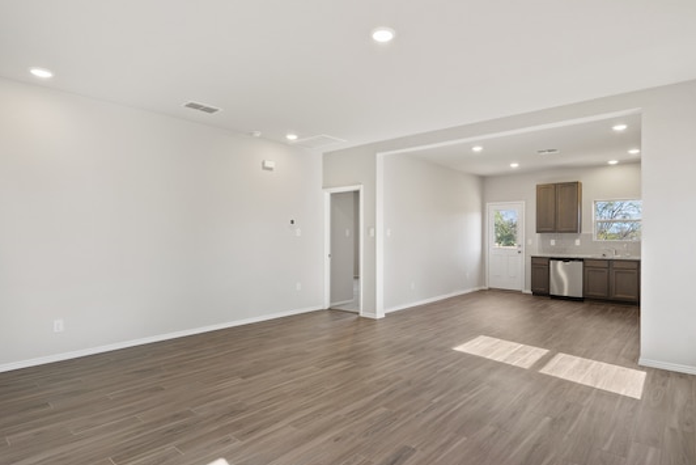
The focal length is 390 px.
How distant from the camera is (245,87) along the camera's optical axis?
3978 millimetres

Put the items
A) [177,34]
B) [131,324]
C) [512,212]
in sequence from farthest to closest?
[512,212] → [131,324] → [177,34]

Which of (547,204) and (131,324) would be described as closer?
(131,324)

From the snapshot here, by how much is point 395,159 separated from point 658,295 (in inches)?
160

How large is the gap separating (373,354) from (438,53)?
3.04m

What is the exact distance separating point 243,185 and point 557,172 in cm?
643

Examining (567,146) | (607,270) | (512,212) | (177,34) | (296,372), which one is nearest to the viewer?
(177,34)

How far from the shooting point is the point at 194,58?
11.0 feet

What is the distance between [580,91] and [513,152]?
2.67 meters

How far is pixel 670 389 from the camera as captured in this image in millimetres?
3124

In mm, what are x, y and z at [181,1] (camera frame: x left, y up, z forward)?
(1040, 1450, 2543)

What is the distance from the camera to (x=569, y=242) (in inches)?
318

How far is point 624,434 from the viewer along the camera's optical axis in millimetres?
2465

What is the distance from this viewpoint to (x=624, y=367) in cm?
368

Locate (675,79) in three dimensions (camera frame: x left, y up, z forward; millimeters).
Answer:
(-3040, 1419, 3430)

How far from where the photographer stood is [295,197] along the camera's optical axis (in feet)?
21.4

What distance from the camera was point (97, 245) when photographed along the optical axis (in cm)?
453

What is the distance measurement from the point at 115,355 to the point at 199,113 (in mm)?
2905

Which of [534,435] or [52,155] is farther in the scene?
[52,155]

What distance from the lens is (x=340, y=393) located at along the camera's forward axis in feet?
10.7

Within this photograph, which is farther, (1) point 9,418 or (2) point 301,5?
(1) point 9,418

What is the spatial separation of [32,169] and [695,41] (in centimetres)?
596

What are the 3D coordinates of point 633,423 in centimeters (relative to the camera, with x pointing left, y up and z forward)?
(-198, -132, 260)
